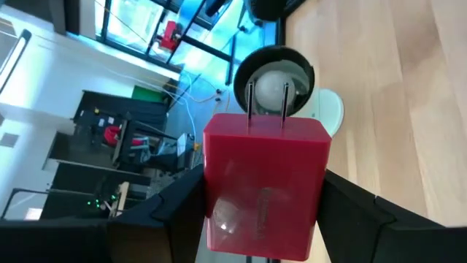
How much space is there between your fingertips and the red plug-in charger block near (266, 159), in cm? 2.5
